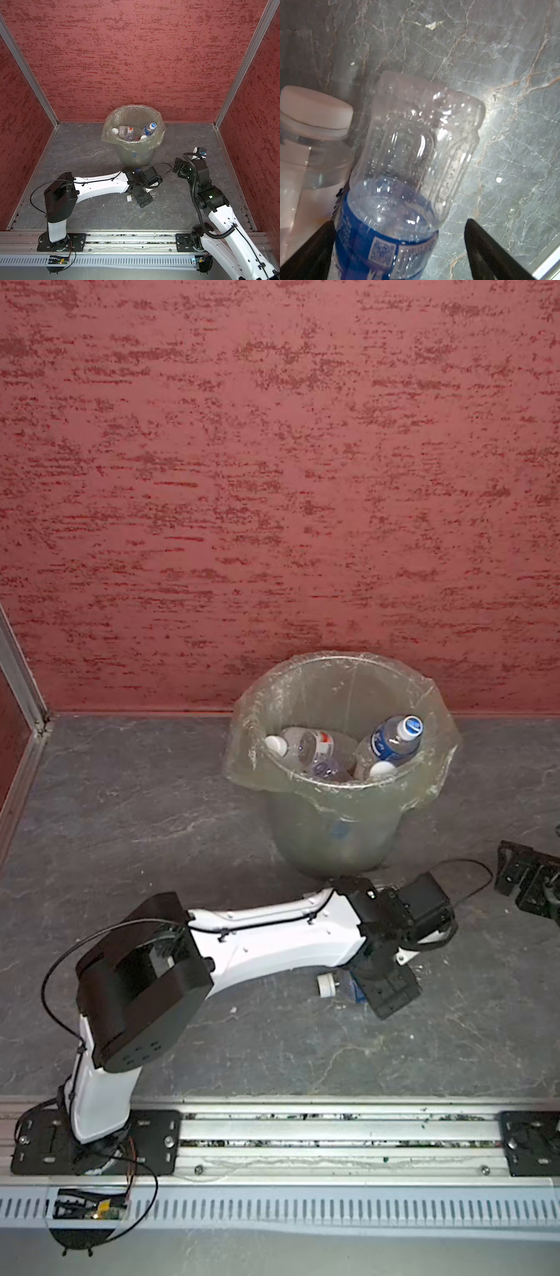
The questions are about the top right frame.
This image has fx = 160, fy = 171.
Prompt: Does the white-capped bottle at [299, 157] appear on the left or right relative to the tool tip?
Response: For the white-capped bottle at [299, 157], it's left.

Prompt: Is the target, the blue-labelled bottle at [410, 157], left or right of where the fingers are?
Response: Easy: right.

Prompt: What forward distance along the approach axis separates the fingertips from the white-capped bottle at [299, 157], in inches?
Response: 0.3 in in the pointing direction.

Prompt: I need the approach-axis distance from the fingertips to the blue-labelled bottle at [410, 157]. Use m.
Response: About 0.051 m.

